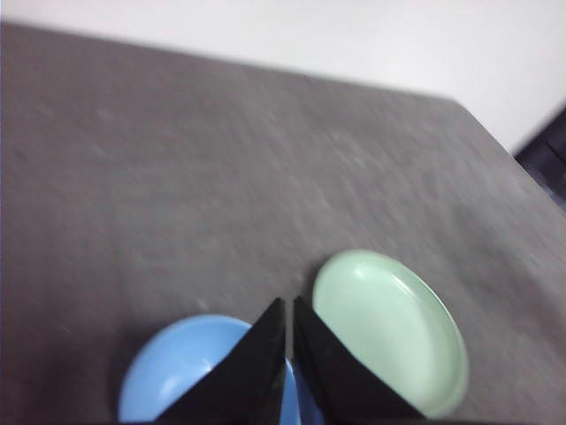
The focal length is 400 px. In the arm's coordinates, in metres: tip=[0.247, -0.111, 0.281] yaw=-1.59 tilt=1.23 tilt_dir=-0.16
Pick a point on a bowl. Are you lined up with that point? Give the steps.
Bowl: pixel (177, 367)
Where the gripper would land if it went straight down: below the image
Gap right in the image ≈ -0.008 m
Gap up in the image ≈ 0.099 m
Image right, in the arm's axes = (cos(yaw), sin(yaw)) = (cos(-1.59), sin(-1.59)) = (-0.019, -1.000)
Image up, in the arm's axes = (-sin(yaw), cos(yaw)) = (1.000, -0.019)
Move = gap right × image right + gap up × image up = -0.008 × (-0.019, -1.000) + 0.099 × (1.000, -0.019) = (0.099, 0.006) m
Goal = tip + move = (0.247, -0.111) + (0.099, 0.006) = (0.346, -0.105) m
Length of the move = √(0.099² + 0.006²) = 0.099 m
Lined up (within 0.02 m)? 0.099 ≥ 0.02, so no
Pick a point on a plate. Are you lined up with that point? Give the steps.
Plate: pixel (390, 328)
Where the gripper would land if it went straight down: below the image
Gap right in the image ≈ 0.229 m
Gap up in the image ≈ 0.198 m
Image right, in the arm's axes = (cos(yaw), sin(yaw)) = (cos(-1.59), sin(-1.59)) = (-0.019, -1.000)
Image up, in the arm's axes = (-sin(yaw), cos(yaw)) = (1.000, -0.019)
Move = gap right × image right + gap up × image up = 0.229 × (-0.019, -1.000) + 0.198 × (1.000, -0.019) = (0.194, -0.233) m
Goal = tip + move = (0.247, -0.111) + (0.194, -0.233) = (0.441, -0.344) m
Length of the move = √(0.194² + (-0.233)²) = 0.303 m
Lined up (within 0.02 m)? 0.303 ≥ 0.02, so no
